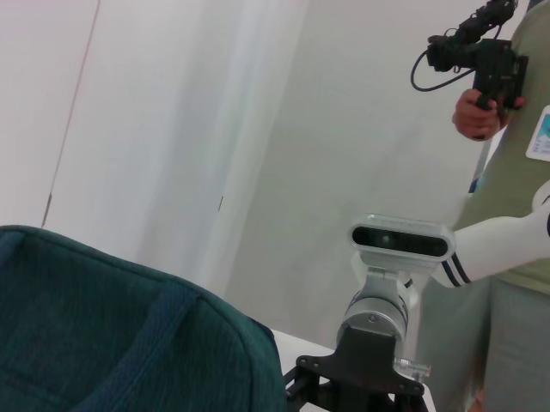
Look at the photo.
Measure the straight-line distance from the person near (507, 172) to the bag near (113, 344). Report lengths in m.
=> I get 0.912 meters.
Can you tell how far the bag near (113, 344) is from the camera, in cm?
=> Around 22.7 centimeters.
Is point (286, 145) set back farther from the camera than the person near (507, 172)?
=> yes
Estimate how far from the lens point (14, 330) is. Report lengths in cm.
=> I'd estimate 23.5 centimeters.
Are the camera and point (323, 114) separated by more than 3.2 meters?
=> no
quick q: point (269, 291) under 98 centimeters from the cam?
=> no
